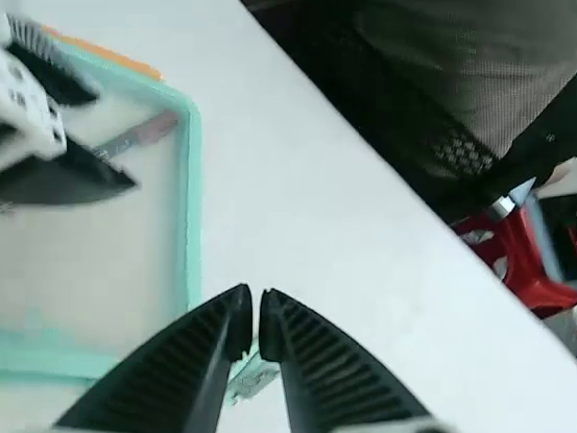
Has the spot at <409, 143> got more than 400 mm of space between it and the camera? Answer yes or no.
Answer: Yes.
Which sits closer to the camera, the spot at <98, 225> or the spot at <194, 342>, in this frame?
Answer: The spot at <194, 342>.
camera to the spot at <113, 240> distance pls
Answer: 292 mm.
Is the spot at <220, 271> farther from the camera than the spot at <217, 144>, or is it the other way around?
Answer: The spot at <217, 144>.
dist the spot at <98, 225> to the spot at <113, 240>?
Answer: 13 mm.
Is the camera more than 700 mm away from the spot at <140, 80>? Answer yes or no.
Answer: No.
